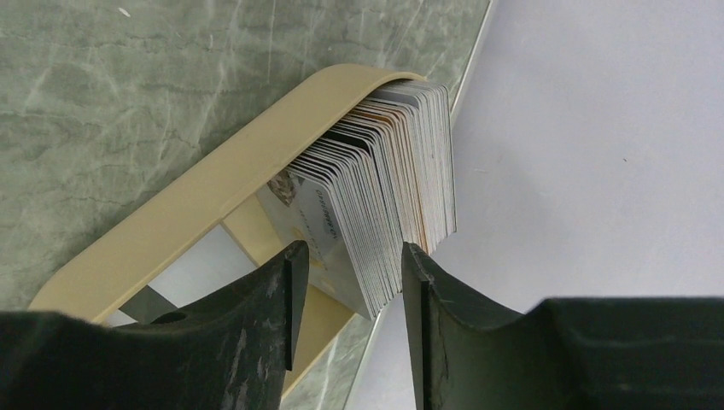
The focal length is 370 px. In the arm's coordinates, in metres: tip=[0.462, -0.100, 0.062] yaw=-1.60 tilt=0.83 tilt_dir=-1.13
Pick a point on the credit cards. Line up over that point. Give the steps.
Credit cards: pixel (384, 206)
Spot straight below the gripper: (354, 249)
Offset right in the picture ≈ 0.011 m
Offset up in the picture ≈ 0.017 m
Picture right, in the arm's axes = (cos(yaw), sin(yaw)) = (cos(-1.60), sin(-1.60)) = (-0.029, -1.000)
Picture up, in the arm's axes = (-sin(yaw), cos(yaw)) = (1.000, -0.029)
Move = offset right × picture right + offset up × picture up = 0.011 × (-0.029, -1.000) + 0.017 × (1.000, -0.029) = (0.017, -0.011) m
Goal = tip + move = (0.462, -0.100) + (0.017, -0.011) = (0.479, -0.111) m
Length of the move = √(0.017² + (-0.011)²) = 0.02025 m
Lined up before the move (within 0.02 m)? 0.02025 ≥ 0.02, so no
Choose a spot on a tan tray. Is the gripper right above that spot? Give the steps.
Tan tray: pixel (205, 192)
Spot straight below the gripper: (354, 249)
Offset right in the picture ≈ -0.044 m
Offset up in the picture ≈ 0.034 m
Picture right, in the arm's axes = (cos(yaw), sin(yaw)) = (cos(-1.60), sin(-1.60)) = (-0.029, -1.000)
Picture up, in the arm's axes = (-sin(yaw), cos(yaw)) = (1.000, -0.029)
Move = offset right × picture right + offset up × picture up = -0.044 × (-0.029, -1.000) + 0.034 × (1.000, -0.029) = (0.035, 0.043) m
Goal = tip + move = (0.462, -0.100) + (0.035, 0.043) = (0.497, -0.057) m
Length of the move = √(0.035² + 0.043²) = 0.055 m
Lined up (within 0.02 m)? 0.055 ≥ 0.02, so no
